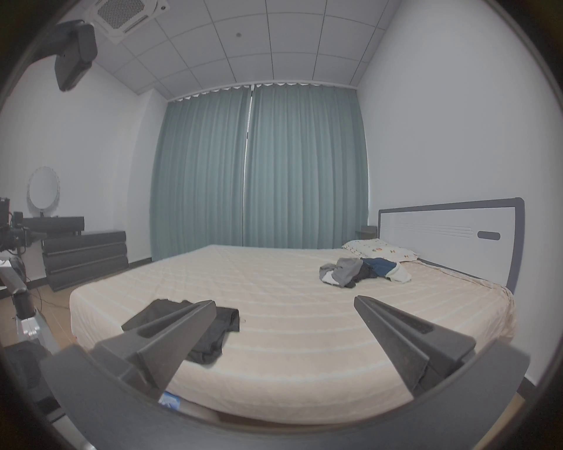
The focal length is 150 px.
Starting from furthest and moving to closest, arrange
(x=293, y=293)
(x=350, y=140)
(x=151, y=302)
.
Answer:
(x=350, y=140), (x=293, y=293), (x=151, y=302)

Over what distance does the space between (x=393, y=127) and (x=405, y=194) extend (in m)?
0.772

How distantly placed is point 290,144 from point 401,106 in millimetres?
1411

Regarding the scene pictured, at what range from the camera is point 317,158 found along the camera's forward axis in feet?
6.288

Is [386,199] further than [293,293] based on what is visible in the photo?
Yes

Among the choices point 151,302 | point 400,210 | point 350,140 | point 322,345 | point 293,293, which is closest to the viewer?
point 322,345

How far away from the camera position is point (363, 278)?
0.748 metres

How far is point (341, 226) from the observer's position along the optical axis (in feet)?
6.437

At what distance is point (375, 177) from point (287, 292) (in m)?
1.826

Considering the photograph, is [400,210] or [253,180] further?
[253,180]

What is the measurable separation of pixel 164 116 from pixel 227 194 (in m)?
2.057

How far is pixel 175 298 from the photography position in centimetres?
49.1

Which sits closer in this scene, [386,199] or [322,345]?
[322,345]

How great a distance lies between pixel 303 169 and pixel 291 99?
1.173 m

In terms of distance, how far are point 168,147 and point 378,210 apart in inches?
127.94

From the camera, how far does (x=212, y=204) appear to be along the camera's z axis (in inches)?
78.74

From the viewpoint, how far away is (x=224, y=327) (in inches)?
14.30

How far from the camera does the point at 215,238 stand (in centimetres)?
201.7

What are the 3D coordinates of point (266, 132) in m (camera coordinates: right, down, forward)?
(-0.204, -1.297, 1.926)

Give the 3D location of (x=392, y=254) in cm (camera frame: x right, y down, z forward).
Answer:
(84.8, 22.1, 99.6)

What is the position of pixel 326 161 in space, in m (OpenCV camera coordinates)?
(0.609, -0.856, 1.913)

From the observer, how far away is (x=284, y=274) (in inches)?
33.65

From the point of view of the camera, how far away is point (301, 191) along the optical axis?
194.3 cm
